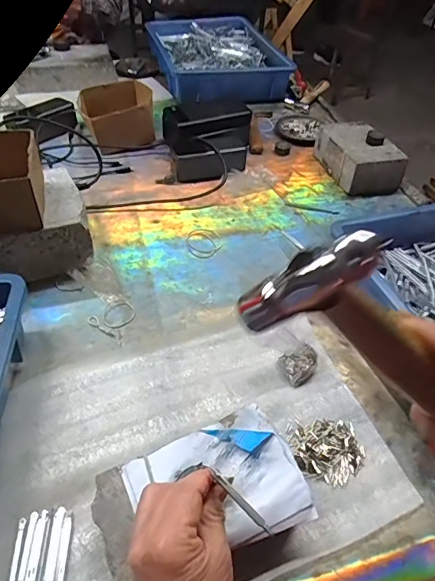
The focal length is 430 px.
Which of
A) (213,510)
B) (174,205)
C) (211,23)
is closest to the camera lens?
(213,510)

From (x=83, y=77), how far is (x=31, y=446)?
2.748 ft

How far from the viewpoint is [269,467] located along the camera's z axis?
37.0 centimetres

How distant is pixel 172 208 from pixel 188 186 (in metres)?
0.08

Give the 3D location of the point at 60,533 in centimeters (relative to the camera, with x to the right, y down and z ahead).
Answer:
(-13.0, 20.2, 36.1)

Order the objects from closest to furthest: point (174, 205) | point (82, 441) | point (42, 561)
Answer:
point (42, 561), point (82, 441), point (174, 205)

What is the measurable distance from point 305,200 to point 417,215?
0.607 ft

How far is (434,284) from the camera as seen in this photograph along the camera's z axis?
21.29 inches

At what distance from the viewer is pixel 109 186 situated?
72.4 cm

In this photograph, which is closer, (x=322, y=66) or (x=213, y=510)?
(x=213, y=510)

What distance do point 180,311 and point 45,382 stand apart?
0.18m

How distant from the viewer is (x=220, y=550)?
0.926ft

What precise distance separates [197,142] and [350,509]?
590 millimetres

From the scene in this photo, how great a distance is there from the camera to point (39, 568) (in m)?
0.34

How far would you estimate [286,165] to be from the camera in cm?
80.3

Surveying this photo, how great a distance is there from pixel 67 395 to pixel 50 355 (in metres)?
0.07

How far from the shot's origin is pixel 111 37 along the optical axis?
2.12 meters

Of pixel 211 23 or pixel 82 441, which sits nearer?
pixel 82 441

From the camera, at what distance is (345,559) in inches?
14.31

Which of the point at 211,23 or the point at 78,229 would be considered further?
the point at 211,23

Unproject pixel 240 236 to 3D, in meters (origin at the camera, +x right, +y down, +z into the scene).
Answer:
(0.034, -0.081, 0.654)

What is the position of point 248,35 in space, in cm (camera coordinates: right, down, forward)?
(7.8, -64.4, 109.8)

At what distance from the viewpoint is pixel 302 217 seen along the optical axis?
0.69m
